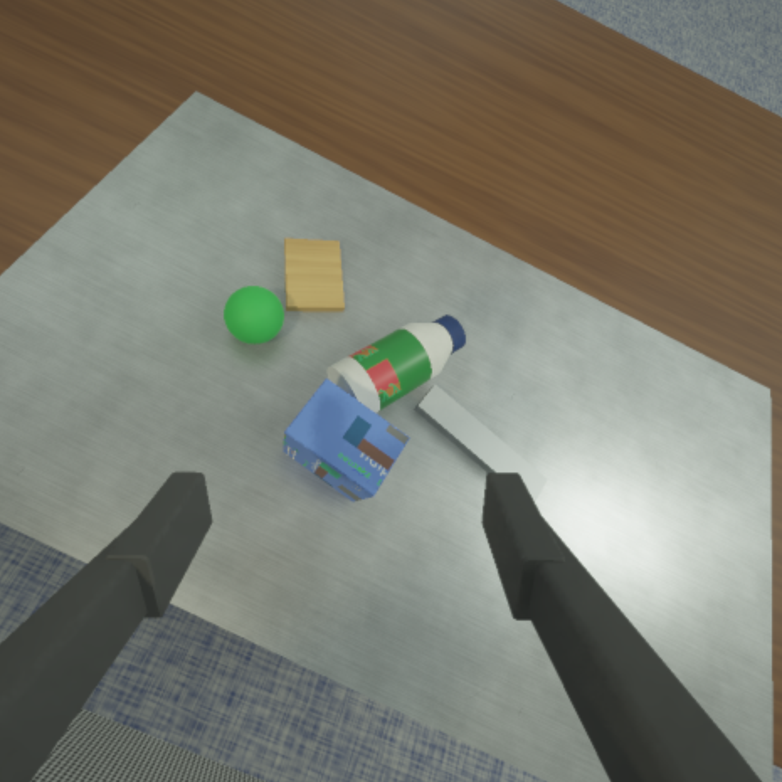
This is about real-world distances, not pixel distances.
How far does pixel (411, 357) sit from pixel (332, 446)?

9 centimetres

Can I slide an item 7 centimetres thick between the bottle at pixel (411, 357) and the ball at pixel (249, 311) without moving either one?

nope

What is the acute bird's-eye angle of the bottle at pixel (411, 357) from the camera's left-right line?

35 degrees

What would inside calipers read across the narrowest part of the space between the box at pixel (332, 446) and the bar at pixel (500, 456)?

4 centimetres

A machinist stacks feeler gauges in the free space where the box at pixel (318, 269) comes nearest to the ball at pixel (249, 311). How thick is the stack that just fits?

1 centimetre

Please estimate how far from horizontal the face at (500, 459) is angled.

1 degree

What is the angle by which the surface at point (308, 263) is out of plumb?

90 degrees

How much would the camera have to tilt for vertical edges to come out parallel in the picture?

67 degrees

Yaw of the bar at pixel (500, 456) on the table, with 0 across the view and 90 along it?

38 degrees

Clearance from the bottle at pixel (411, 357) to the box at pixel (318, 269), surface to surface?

4 centimetres

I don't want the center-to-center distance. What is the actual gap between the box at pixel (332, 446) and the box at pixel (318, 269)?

8 centimetres

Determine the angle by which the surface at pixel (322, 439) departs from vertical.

90 degrees

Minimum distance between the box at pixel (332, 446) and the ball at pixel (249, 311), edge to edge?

6 centimetres

